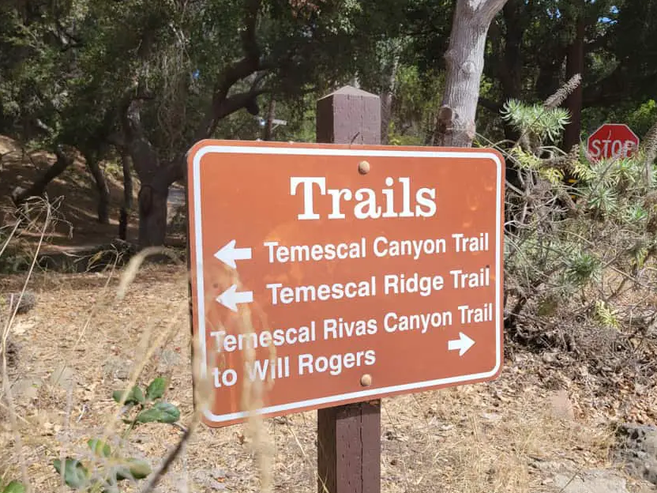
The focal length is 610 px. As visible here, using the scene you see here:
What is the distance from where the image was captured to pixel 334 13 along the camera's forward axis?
30.9 feet

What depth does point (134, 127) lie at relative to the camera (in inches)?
549

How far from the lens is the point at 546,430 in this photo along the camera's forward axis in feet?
12.4

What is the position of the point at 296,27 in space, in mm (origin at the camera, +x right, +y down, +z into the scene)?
(-589, -4052, 11235)

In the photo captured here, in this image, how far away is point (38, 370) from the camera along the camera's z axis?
165 inches

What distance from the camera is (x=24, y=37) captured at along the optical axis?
13.6m

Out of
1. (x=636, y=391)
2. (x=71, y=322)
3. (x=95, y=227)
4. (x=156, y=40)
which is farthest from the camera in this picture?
(x=95, y=227)

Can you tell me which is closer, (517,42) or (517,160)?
(517,160)

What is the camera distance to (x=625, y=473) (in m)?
3.34

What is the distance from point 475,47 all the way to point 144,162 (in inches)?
369

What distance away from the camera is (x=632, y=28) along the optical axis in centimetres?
1344

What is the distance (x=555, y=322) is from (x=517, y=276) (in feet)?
1.78

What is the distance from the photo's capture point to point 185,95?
11.7 m

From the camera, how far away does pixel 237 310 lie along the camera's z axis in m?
1.43

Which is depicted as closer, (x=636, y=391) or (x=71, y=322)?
(x=636, y=391)

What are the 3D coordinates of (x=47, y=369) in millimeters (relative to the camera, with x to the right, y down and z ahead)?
(-1974, 864, 4272)

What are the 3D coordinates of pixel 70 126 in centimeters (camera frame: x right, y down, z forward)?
(-591, -276, 1396)

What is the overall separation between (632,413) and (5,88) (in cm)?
1449

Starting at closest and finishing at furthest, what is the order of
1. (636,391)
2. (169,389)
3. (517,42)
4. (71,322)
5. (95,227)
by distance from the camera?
1. (169,389)
2. (636,391)
3. (71,322)
4. (517,42)
5. (95,227)

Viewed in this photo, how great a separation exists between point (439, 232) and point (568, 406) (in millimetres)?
3112

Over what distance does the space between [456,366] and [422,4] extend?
43.5ft

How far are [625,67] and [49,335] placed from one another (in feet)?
47.2

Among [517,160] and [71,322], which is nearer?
[517,160]
